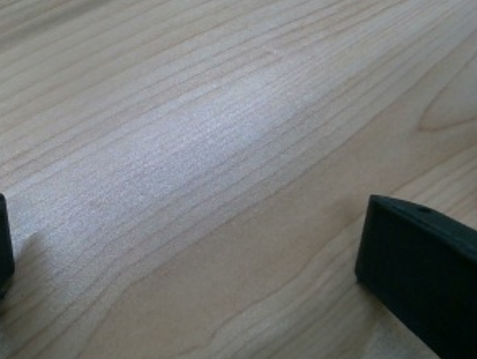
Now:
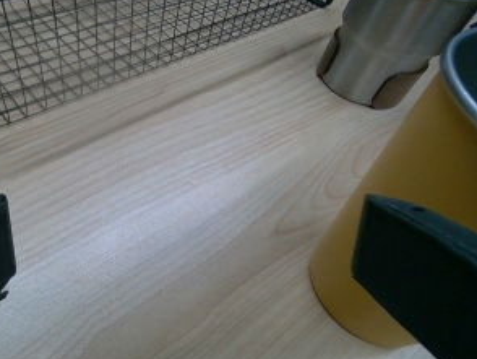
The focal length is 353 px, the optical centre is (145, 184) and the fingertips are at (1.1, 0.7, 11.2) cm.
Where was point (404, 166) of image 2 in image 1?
out of view
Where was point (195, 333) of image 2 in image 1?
[290, 291]
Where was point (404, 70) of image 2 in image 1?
out of view
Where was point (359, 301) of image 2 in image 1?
out of view
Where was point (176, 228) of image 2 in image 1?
[251, 121]
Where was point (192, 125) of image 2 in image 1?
out of view
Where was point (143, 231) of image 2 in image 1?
[199, 127]
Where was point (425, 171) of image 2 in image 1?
out of view
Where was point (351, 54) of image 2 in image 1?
out of view
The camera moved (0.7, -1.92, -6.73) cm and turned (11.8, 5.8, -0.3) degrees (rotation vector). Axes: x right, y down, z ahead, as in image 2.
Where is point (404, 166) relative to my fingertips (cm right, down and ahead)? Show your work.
In image 1: out of view, so can't triangulate
Estimated depth ≈ 10.5 cm
Right of the camera = (x - centre x) * depth / focal length = (404 - 145) * 10.5 / 353 = 7.7 cm
Down from the camera = (y - centre y) * depth / focal length = (166 - 184) * 10.5 / 353 = -0.5 cm
From the fingertips = (right, down, depth) - fingertips = (7.7, -0.5, 10.5) - (1.1, 0.7, 11.2) = (6.6, -1.2, -0.7) cm
If I closed now, would that point be between the fingertips? no
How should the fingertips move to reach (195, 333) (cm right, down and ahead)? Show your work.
In image 1: (290, 291)
Lens distortion: small
With the camera's turn undone = (290, 291) rotated by (-11.8, -5.8, 0.3) degrees = (260, 372)
Parallax in x = 260 - 195 = 65 px
Pixels from centre = 260 - 145 = 115 px
Depth = (focal length * move right - pixels from centre * move ahead) / parallax = (353 * 0.7 - 115 * (-6.73)) / 65 = (247.1 - (-773.95)) / 65 = 1021.05 / 65 = 15.7 cm
Right of the camera = (x - centre x) * depth / focal length = (195 - 145) * 15.7 / 353 = 2.2 cm
Down from the camera = (y - centre y) * depth / focal length = (333 - 184) * 15.7 / 353 = 6.6 cm
From the fingertips = (right, down, depth) - fingertips = (2.2, 6.6, 15.7) - (1.1, 0.7, 11.2) = (1.1, 5.9, 4.5) cm
If I closed now, would that point be between the fingertips? no
